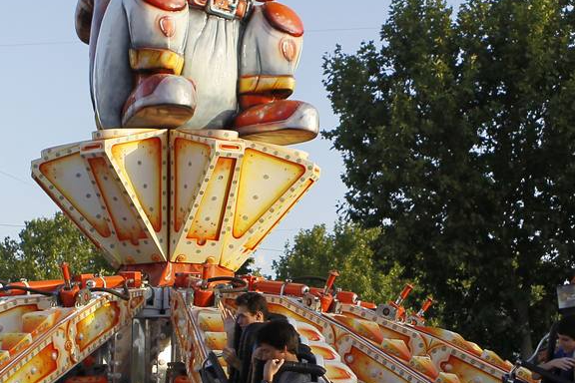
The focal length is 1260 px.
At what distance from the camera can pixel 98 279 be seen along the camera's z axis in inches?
496

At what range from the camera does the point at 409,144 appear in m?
23.5

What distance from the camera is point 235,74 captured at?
1409cm

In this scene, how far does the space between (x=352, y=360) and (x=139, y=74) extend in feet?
13.2

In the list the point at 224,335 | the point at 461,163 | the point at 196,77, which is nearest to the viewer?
the point at 224,335

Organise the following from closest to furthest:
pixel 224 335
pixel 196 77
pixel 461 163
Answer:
pixel 224 335 < pixel 196 77 < pixel 461 163

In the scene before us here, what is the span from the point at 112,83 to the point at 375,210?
443 inches

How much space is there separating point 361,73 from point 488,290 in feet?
16.2

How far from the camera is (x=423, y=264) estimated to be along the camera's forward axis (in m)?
24.1

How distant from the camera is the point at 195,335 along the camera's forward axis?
11487 millimetres

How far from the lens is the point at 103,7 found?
14.4 m

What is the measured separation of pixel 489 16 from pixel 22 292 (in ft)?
43.7

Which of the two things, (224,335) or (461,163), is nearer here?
(224,335)

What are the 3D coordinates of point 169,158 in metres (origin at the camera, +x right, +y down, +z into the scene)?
(-1.24, -0.35, 13.36)

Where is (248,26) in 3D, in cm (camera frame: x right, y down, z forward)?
(-45, -188, 1432)

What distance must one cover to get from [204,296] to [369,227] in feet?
41.5

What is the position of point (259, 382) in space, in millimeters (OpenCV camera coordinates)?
(-179, 1221, 8094)

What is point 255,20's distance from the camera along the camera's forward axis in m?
14.3

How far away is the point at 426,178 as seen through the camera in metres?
23.3

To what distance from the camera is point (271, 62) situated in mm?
14238

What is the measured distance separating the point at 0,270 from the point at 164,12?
37.4m

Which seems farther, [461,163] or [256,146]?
[461,163]

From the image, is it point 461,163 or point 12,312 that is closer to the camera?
point 12,312
